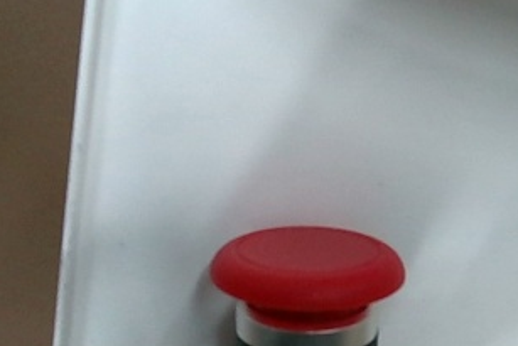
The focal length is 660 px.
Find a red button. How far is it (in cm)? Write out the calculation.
Location: (301, 275)
Edge pixels: (211, 277), (404, 277)
Span in pixels = 404 - 211 = 193 px
Actual span ≈ 3.9 cm
Distance from the camera = focal length * actual span / span in pixels = 660 * 3.9 / 193 = 13.3 cm
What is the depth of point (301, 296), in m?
0.12
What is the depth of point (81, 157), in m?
0.14
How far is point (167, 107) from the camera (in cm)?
13.7
